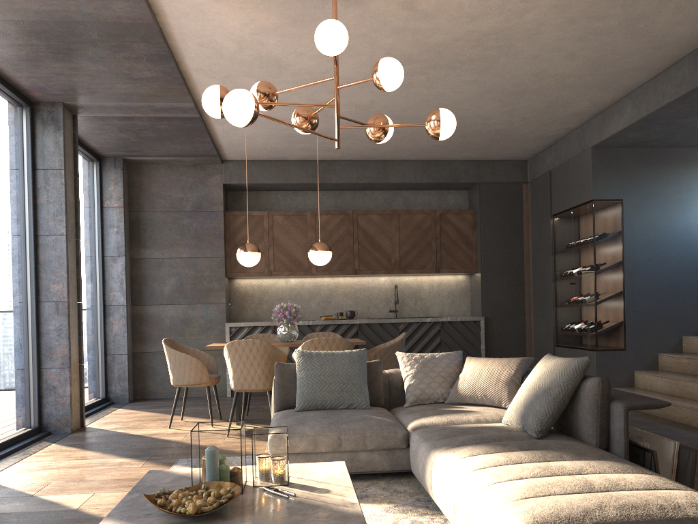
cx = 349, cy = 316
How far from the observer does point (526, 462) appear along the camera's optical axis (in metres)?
2.59

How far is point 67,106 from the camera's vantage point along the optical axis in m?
5.55

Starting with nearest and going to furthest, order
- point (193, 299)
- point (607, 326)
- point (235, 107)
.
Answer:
1. point (235, 107)
2. point (607, 326)
3. point (193, 299)

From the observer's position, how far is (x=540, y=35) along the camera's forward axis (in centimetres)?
446

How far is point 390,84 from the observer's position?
138 inches

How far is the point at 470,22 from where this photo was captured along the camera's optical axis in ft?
13.9

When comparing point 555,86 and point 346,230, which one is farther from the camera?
point 346,230

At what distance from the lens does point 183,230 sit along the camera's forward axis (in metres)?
7.75

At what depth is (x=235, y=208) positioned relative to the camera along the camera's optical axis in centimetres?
828

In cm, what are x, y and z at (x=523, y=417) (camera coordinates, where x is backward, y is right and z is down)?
(-320, 93, 53)

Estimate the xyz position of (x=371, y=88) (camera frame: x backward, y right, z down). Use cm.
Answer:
(-542, 20, -206)

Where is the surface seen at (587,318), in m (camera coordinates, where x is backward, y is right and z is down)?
(-6.64, 2.63, 0.02)

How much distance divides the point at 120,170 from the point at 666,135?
20.1 feet

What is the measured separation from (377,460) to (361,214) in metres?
5.01

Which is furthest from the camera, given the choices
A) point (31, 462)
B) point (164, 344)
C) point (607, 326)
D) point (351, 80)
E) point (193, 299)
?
point (193, 299)

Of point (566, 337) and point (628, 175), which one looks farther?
point (566, 337)

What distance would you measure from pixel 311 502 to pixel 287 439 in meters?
0.32

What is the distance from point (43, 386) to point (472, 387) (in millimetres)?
3843

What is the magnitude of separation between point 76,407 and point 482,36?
4.78 meters

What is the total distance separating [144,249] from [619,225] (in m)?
5.67

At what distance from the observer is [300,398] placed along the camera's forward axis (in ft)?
13.4

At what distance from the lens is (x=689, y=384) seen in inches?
221

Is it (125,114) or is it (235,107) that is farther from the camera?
(125,114)
